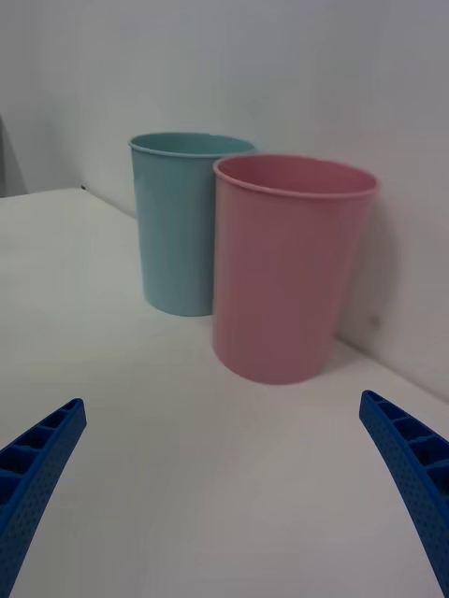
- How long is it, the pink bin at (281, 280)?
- Maybe 0.265 m.
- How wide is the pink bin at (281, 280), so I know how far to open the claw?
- It's about 0.139 m across.
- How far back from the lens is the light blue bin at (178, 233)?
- Looks like 0.454 m.
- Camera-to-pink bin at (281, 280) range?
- I'd estimate 0.350 m.
